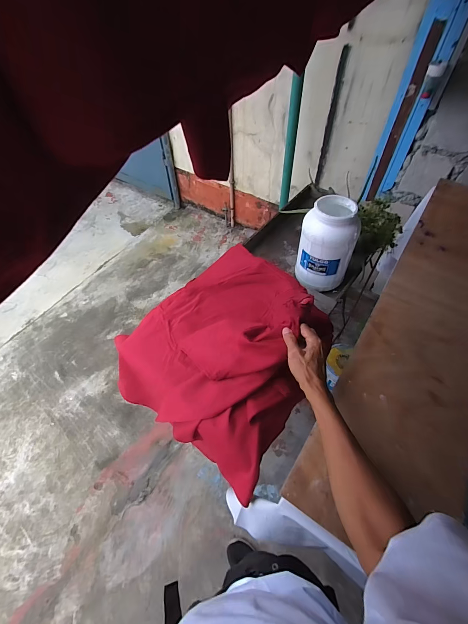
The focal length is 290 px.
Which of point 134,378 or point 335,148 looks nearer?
point 134,378

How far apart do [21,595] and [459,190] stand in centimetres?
226.6

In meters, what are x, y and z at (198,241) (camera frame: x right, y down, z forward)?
(-0.287, -0.569, 2.299)

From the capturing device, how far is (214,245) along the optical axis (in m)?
2.258

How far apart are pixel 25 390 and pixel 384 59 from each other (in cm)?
235.4

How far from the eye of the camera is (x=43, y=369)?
66.89 inches

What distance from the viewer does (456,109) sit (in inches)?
41.49

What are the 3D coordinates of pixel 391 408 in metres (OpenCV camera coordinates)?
(0.333, 0.203, 0.605)

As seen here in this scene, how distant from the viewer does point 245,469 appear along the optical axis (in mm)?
596

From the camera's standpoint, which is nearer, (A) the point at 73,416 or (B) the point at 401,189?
(B) the point at 401,189

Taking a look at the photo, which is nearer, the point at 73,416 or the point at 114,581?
the point at 114,581

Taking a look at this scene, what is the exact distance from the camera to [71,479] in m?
1.363

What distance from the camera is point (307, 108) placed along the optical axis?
57.15 inches

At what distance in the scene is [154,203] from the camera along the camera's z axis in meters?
2.633

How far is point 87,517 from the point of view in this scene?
1265 millimetres

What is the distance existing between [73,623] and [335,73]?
2486 millimetres

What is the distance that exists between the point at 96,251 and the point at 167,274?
69.3cm

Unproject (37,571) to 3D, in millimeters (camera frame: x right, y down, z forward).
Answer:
(-806, 1063, 1176)

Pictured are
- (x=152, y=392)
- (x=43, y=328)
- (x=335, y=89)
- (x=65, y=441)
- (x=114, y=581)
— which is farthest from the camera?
(x=43, y=328)

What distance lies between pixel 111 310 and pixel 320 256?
62.88 inches

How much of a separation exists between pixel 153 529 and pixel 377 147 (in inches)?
77.63

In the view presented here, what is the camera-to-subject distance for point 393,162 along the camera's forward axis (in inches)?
51.05

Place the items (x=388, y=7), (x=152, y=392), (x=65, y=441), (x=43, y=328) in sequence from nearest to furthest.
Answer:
(x=152, y=392)
(x=388, y=7)
(x=65, y=441)
(x=43, y=328)
